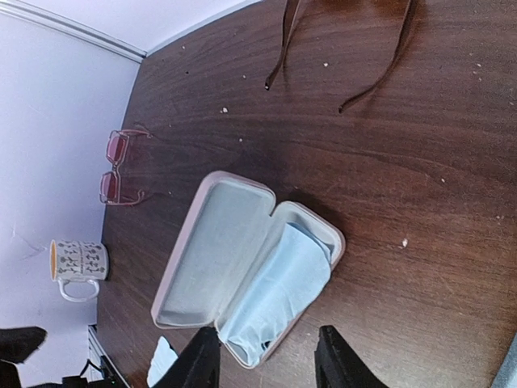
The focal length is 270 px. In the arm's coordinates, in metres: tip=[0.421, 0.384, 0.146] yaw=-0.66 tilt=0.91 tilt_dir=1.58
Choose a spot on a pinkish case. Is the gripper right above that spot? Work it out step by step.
Pinkish case: pixel (234, 226)
Going straight down, the gripper lands at: (372, 294)
Gap right in the picture ≈ -0.104 m
Gap up in the picture ≈ 0.061 m
Picture right, in the arm's axes = (cos(yaw), sin(yaw)) = (cos(-0.66), sin(-0.66)) = (0.790, -0.613)
Picture up, in the arm's axes = (-sin(yaw), cos(yaw)) = (0.613, 0.790)
Move = gap right · picture right + gap up · picture up = -0.104 · (0.790, -0.613) + 0.061 · (0.613, 0.790) = (-0.045, 0.112) m
Target = tip + move = (0.421, 0.384) + (-0.045, 0.112) = (0.376, 0.496) m
Length of the move = √((-0.045)² + 0.112²) = 0.121 m
Lined up (within 0.02 m)? 0.121 ≥ 0.02, so no
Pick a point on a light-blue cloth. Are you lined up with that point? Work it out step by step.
Light-blue cloth: pixel (293, 276)
Going straight down, the gripper lands at: (372, 294)
Gap right in the picture ≈ -0.067 m
Gap up in the picture ≈ 0.016 m
Picture right, in the arm's axes = (cos(yaw), sin(yaw)) = (cos(-0.66), sin(-0.66)) = (0.790, -0.613)
Picture up, in the arm's axes = (-sin(yaw), cos(yaw)) = (0.613, 0.790)
Move = gap right · picture right + gap up · picture up = -0.067 · (0.790, -0.613) + 0.016 · (0.613, 0.790) = (-0.043, 0.054) m
Target = tip + move = (0.421, 0.384) + (-0.043, 0.054) = (0.378, 0.438) m
Length of the move = √((-0.043)² + 0.054²) = 0.069 m
Lined up (within 0.02 m)? 0.069 ≥ 0.02, so no
